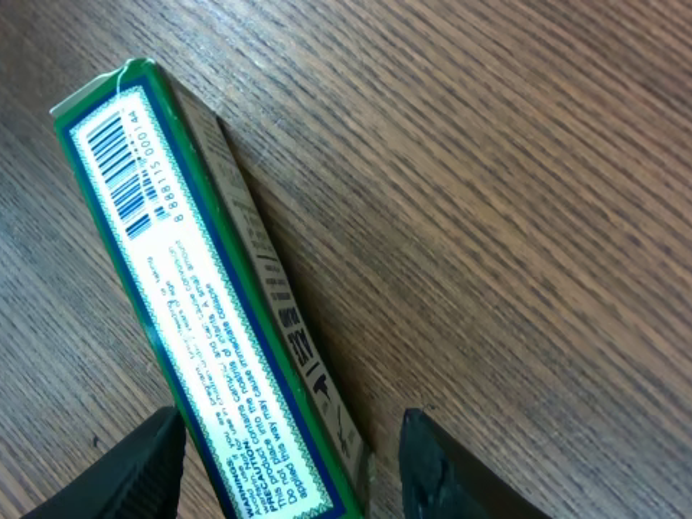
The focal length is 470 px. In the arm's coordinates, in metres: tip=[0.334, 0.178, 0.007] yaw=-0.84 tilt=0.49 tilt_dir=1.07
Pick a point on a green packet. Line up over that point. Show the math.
Green packet: at (284, 451)
Going straight down, the gripper lands at: (290, 429)
Gap right in the image ~ 0.001 m
Gap up in the image ~ 0.000 m
Image right, in the arm's axes = (cos(yaw), sin(yaw)) = (cos(-0.84), sin(-0.84)) = (0.667, -0.745)
Image up, in the arm's axes = (-sin(yaw), cos(yaw)) = (0.745, 0.667)
Move = gap right * image right + gap up * image up = 0.001 * (0.667, -0.745) + 0.000 * (0.745, 0.667) = (0.001, -0.001) m
Target = tip + move = (0.334, 0.178) + (0.001, -0.001) = (0.335, 0.177) m
Length of the move = sqrt(0.001**2 + (-0.001)**2) = 0.001 m
Already lined up (within 0.02 m)? 0.001 < 0.02, so yes
